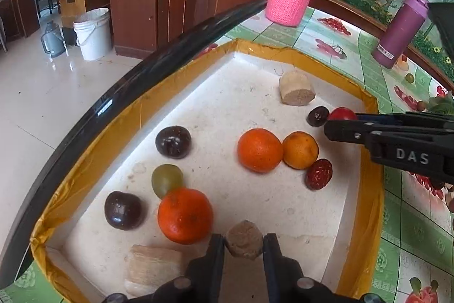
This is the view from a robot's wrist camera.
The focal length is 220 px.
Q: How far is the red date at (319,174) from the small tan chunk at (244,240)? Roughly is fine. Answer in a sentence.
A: Going straight from the red date to the small tan chunk covers 4 inches.
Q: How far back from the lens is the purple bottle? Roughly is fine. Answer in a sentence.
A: The distance from the camera to the purple bottle is 12 inches.
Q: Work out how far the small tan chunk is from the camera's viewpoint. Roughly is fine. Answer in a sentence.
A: From the lens, the small tan chunk is about 5 inches away.
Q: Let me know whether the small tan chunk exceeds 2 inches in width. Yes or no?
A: No.
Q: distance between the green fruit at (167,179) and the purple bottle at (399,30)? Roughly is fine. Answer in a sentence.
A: The real-world distance between the green fruit and the purple bottle is approximately 21 inches.
